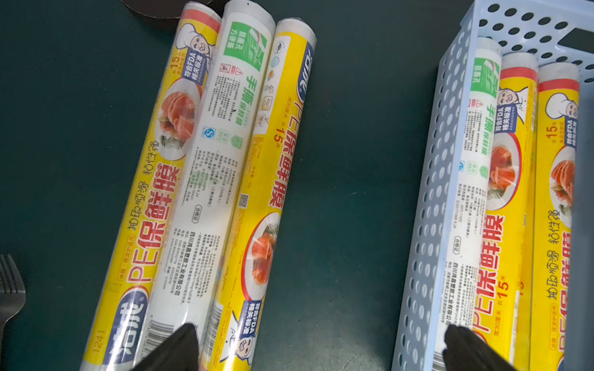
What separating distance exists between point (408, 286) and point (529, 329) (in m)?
0.10

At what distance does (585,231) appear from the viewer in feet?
0.76

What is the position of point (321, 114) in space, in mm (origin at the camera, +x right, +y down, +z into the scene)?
(26, -66, 267)

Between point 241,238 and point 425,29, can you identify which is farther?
point 425,29

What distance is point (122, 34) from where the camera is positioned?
0.29 metres

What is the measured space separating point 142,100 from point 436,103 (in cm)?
29.1

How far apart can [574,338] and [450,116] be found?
9.16 inches

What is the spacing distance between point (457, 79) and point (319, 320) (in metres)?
0.22

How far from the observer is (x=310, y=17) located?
0.28 metres

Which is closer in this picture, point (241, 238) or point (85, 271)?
point (241, 238)

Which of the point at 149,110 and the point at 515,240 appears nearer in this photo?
the point at 515,240

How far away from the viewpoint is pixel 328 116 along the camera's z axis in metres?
0.27

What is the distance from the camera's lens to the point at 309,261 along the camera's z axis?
0.806 feet

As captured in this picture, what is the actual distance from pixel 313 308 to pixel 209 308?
3.48 inches

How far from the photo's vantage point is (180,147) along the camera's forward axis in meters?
0.23

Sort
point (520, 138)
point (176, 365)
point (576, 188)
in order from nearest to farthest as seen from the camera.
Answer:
1. point (176, 365)
2. point (520, 138)
3. point (576, 188)

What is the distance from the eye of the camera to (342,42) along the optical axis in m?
0.28

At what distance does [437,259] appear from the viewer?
0.17 metres

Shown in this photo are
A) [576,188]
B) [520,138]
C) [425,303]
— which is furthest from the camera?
[576,188]

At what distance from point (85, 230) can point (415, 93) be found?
0.34m

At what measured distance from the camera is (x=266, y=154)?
22.4 cm

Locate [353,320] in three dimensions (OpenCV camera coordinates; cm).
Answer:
(5.3, 11.6, 23.5)

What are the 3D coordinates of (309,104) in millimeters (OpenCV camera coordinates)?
(14, -77, 270)
